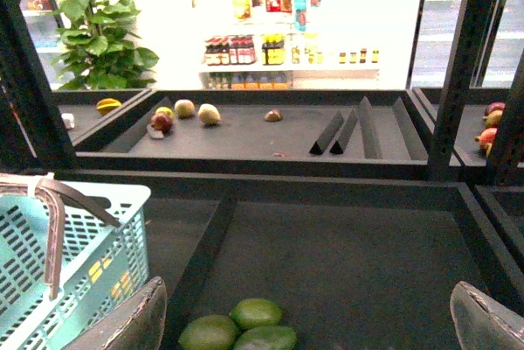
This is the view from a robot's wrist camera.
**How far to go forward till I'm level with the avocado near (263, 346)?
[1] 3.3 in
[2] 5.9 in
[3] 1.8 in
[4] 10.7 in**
[4] 10.7 in

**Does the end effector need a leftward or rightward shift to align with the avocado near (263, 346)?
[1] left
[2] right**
[1] left

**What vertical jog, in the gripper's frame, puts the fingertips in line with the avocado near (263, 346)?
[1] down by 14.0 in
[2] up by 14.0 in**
[1] down by 14.0 in

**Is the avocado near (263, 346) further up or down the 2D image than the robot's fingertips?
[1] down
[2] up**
[1] down

